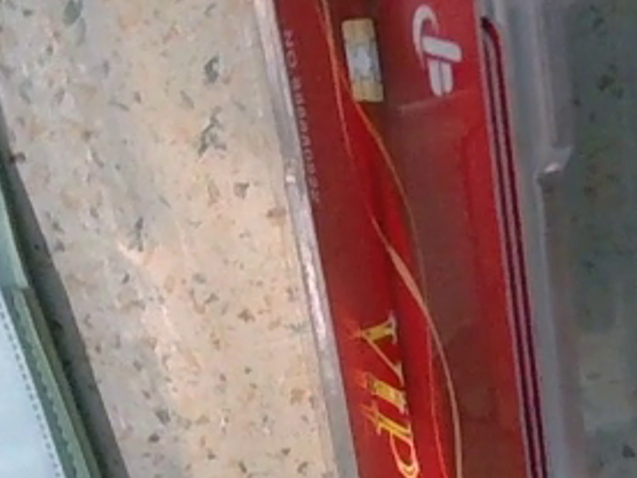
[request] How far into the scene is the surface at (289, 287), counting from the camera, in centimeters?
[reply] 16.8cm
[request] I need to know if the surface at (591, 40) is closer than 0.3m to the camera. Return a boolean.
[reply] true
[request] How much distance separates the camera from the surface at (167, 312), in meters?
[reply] 0.176m
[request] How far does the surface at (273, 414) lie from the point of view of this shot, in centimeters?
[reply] 17.6cm
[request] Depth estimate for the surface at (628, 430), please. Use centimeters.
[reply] 15.8cm
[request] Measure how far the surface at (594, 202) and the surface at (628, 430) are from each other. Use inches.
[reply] 1.7in
